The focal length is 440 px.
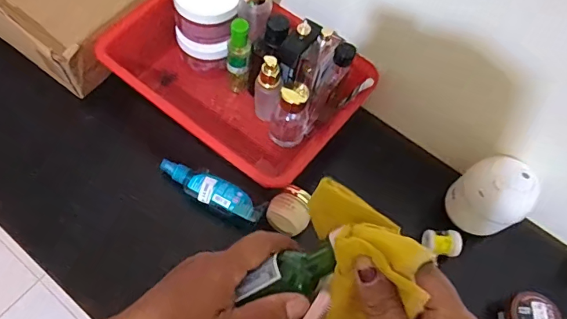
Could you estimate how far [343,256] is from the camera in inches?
10.60

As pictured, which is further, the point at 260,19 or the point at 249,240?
the point at 260,19

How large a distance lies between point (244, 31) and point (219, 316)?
1.247 ft

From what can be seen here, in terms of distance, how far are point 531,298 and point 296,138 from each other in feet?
1.076

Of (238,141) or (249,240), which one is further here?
(238,141)

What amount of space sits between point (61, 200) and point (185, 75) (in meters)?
0.261

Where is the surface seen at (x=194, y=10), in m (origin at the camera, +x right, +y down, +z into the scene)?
(-0.118, -0.195, 0.582)

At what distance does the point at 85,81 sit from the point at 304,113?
30.2 centimetres

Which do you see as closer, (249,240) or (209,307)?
(209,307)

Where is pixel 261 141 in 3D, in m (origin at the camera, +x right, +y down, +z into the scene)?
(-0.032, -0.024, 0.615)

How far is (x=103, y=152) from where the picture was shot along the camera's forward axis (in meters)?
0.641

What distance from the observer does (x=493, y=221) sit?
53.0 centimetres

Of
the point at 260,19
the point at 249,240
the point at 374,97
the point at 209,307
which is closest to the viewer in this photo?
the point at 209,307

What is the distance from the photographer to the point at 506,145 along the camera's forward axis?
569mm

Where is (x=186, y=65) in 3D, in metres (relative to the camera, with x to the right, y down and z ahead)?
(-0.140, -0.134, 0.626)

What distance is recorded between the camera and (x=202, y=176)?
1.777ft

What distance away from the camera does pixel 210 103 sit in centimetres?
63.2

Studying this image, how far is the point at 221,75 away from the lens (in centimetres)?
65.2

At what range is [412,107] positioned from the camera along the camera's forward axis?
614 mm

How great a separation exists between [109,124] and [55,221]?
16.3 centimetres

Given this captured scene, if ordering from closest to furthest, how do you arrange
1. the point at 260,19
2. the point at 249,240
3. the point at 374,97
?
1. the point at 249,240
2. the point at 260,19
3. the point at 374,97

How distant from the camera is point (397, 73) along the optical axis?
612mm

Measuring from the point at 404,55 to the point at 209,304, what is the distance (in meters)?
0.447
